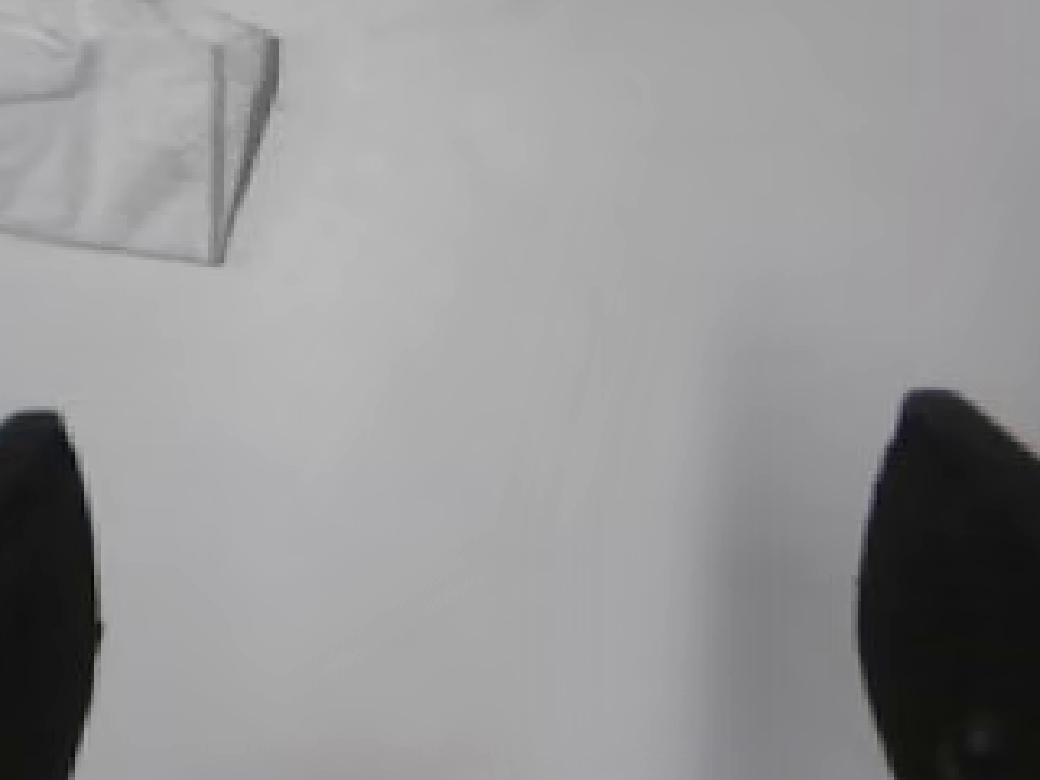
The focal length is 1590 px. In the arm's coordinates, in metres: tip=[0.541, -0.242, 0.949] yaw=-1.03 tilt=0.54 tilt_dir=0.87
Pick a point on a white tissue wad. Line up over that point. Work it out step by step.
White tissue wad: pixel (60, 108)
Spot straight below the gripper: (642, 418)
Offset right in the picture ~ -0.104 m
Offset up in the picture ~ 0.056 m
Picture right, in the arm's axes = (cos(yaw), sin(yaw)) = (cos(-1.03), sin(-1.03)) = (0.515, -0.857)
Picture up, in the arm's axes = (-sin(yaw), cos(yaw)) = (0.857, 0.515)
Move = offset right * picture right + offset up * picture up = -0.104 * (0.515, -0.857) + 0.056 * (0.857, 0.515) = (-0.006, 0.118) m
New position = tip + move = (0.541, -0.242) + (-0.006, 0.118) = (0.535, -0.124) m
Length of the move = sqrt((-0.006)**2 + 0.118**2) = 0.118 m
Already lined up (within 0.02 m)? 0.118 >= 0.02, so no
